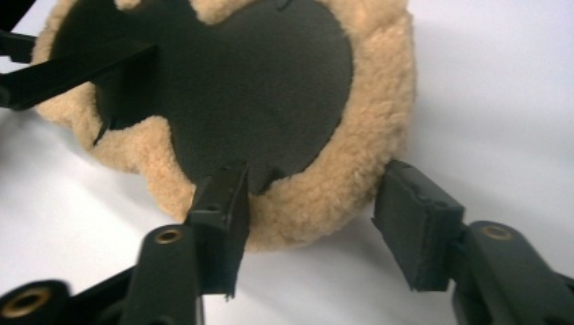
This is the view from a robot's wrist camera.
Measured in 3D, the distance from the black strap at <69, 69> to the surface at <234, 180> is 11.4 cm.
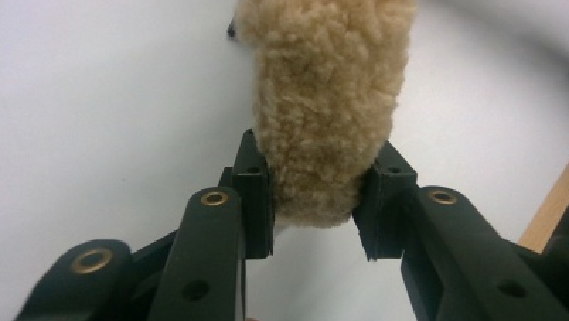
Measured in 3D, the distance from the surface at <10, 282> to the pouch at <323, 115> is 11.7 cm.
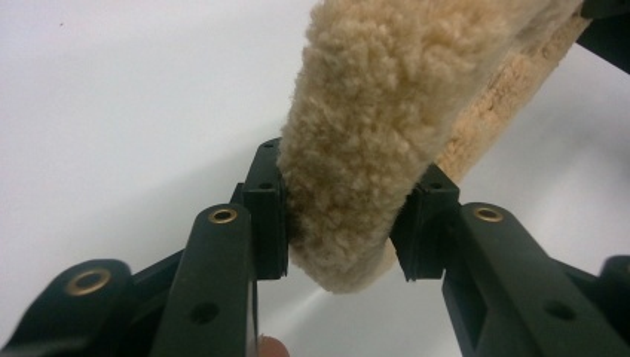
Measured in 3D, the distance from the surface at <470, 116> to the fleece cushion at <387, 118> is 13.2 cm.
